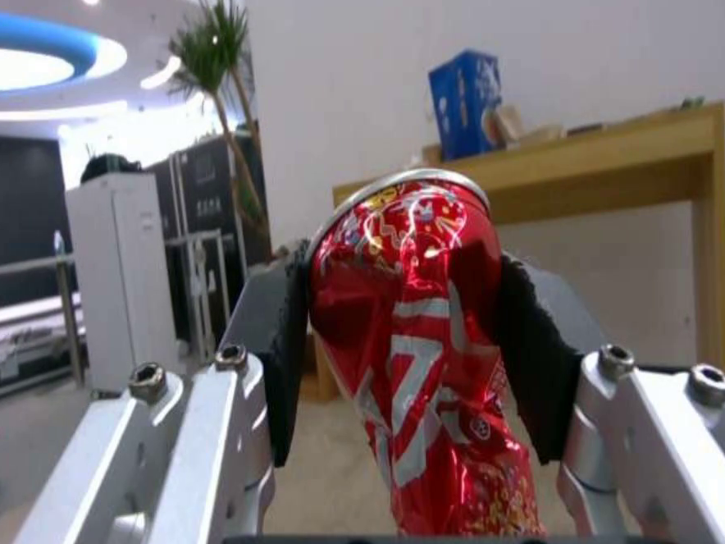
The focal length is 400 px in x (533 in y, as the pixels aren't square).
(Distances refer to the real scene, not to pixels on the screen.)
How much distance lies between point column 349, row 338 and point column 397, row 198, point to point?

Around 0.03 meters.

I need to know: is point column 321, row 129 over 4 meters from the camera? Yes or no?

No.

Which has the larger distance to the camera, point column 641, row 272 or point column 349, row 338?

Point column 641, row 272.

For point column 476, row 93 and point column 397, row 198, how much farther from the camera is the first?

Around 1.47 meters.

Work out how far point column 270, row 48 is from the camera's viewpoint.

Around 2.62 meters.

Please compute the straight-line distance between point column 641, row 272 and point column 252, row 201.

Around 2.68 meters.

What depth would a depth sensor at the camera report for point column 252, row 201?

Around 3.30 meters.

